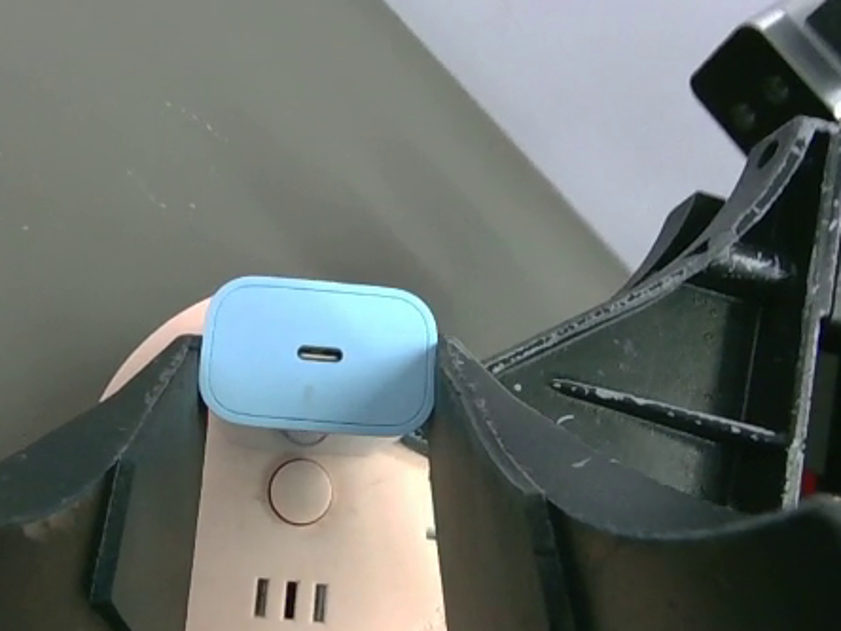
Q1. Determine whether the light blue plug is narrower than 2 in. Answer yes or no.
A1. yes

